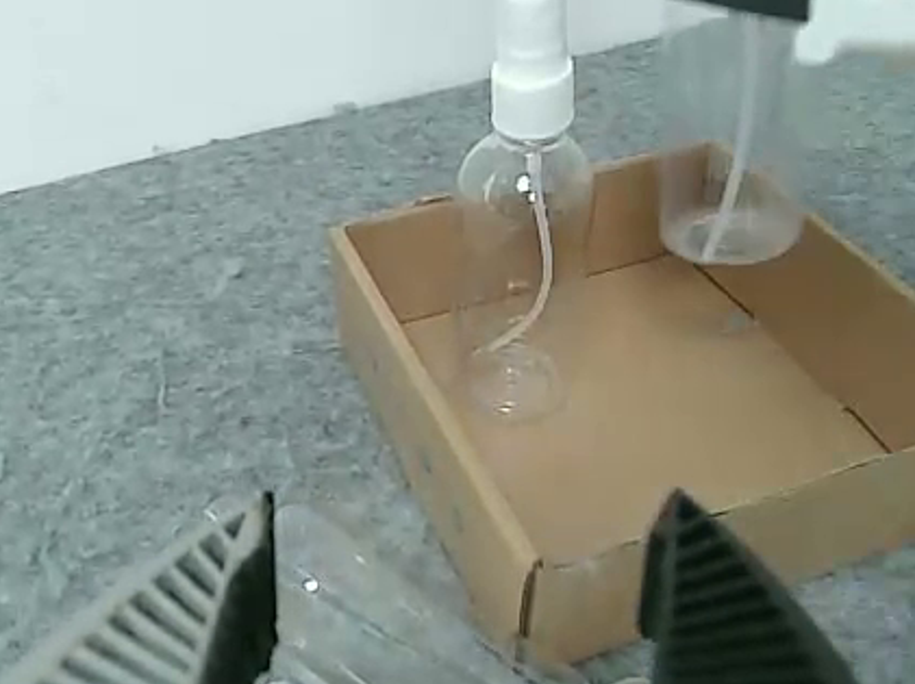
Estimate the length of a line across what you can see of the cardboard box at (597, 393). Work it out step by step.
Physical size ≈ 15.0 cm
Opposite edges: (401, 463), (905, 284)
Size in pixels = sqrt((905 - 401)^2 + (463 - 284)^2) = 535 px
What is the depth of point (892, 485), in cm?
24.0
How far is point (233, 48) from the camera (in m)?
0.45
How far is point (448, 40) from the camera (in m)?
0.49
